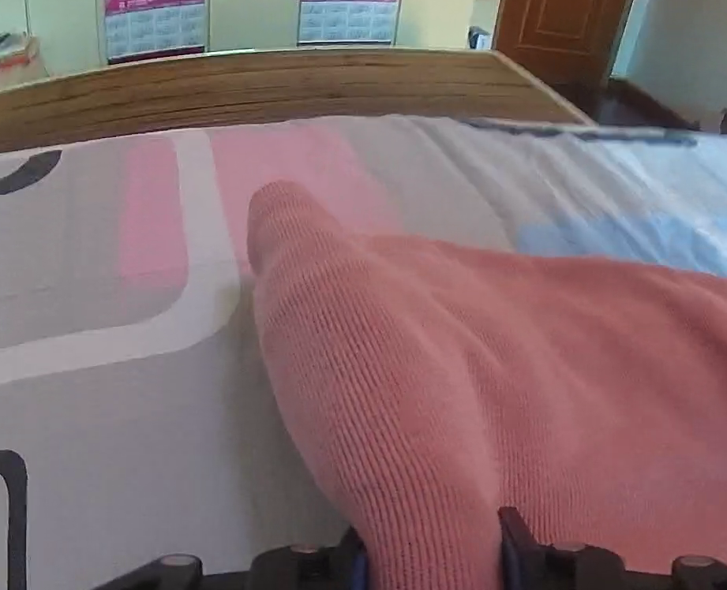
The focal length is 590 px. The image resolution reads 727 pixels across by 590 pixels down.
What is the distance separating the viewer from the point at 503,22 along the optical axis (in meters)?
2.699

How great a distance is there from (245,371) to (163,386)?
3.5 cm

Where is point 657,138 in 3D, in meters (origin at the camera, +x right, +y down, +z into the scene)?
(0.265, -0.154, 0.483)

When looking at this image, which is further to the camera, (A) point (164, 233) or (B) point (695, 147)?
(B) point (695, 147)

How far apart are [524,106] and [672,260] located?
1.283m

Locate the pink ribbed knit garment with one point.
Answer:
(533, 362)

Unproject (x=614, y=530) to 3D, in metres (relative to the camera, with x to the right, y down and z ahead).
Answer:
(0.077, 0.072, 0.158)

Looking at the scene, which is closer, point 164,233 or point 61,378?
point 61,378

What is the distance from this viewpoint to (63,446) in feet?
0.668

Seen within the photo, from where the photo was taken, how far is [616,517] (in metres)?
0.162

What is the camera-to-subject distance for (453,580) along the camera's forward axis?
0.119m

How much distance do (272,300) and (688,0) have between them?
322.5 cm

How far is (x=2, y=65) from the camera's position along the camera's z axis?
5.425 ft

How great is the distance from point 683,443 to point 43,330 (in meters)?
0.280

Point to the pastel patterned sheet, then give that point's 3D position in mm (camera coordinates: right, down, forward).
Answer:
(58, 289), at (-157, -7, 273)

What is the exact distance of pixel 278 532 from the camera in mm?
185

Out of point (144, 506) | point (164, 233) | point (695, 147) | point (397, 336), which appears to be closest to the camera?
point (397, 336)

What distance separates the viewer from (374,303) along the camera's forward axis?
6.63 inches

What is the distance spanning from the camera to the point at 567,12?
2.742m
